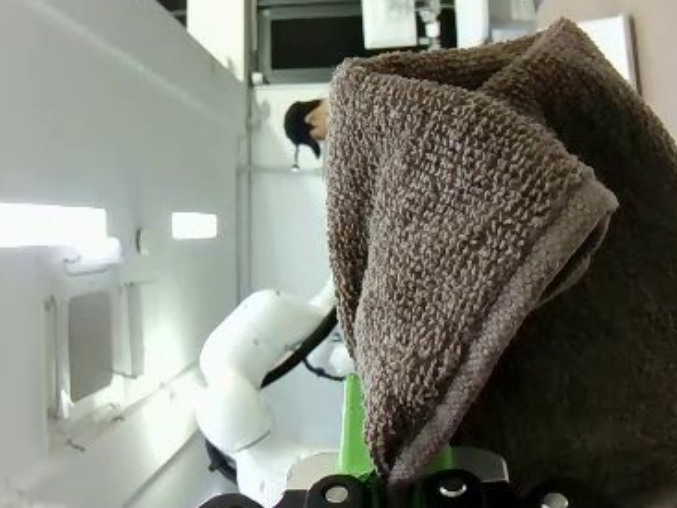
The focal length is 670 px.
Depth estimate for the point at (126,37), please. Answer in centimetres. approx. 366.6 centimetres
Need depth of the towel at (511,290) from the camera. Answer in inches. approx. 4.3 inches
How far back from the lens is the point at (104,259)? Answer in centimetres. approx. 338.0 centimetres
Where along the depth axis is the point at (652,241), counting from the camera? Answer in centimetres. approx. 13.7 centimetres
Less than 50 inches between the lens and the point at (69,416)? no
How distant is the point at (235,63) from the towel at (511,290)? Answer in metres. approx. 6.348 metres
